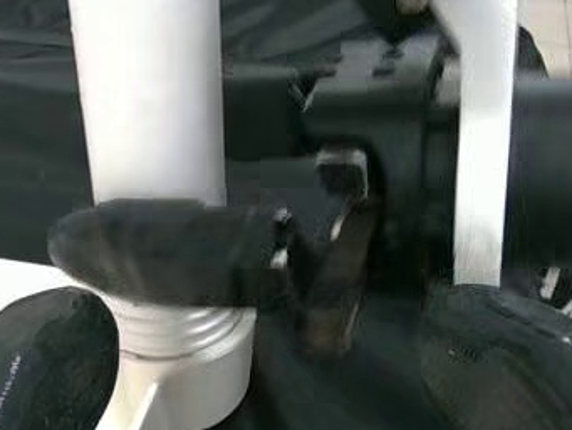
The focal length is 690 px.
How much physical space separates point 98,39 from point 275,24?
13.67 inches

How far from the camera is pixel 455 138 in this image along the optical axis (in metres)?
0.144

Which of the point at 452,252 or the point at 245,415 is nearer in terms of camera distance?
the point at 452,252

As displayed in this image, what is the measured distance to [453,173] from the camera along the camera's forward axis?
14.5 cm

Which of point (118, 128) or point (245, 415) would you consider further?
point (245, 415)

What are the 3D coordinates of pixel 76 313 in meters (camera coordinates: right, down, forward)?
(-0.027, 0.013, 0.086)

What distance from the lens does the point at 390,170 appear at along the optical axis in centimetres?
14.9

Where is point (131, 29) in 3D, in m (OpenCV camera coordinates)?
(-0.035, -0.041, 0.152)

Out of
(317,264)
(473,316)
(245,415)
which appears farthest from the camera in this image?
(245,415)

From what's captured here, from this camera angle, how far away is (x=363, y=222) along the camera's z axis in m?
0.150

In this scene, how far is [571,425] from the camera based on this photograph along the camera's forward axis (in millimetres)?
66

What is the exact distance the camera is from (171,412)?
0.189 metres

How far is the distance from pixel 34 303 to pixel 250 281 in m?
0.053

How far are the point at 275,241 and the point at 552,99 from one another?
2.42 inches

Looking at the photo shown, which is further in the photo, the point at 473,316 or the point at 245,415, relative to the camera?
the point at 245,415

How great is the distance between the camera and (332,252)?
0.144 metres

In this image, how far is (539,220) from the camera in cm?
14.2

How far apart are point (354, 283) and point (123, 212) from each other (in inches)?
1.99

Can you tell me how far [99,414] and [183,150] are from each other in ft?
0.275

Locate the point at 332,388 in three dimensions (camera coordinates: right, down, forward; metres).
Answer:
(0.015, 0.057, 0.223)

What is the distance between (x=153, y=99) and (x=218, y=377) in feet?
0.269

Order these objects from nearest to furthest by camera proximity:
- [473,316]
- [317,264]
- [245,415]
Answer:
[473,316] → [317,264] → [245,415]

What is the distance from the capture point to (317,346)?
0.466 feet
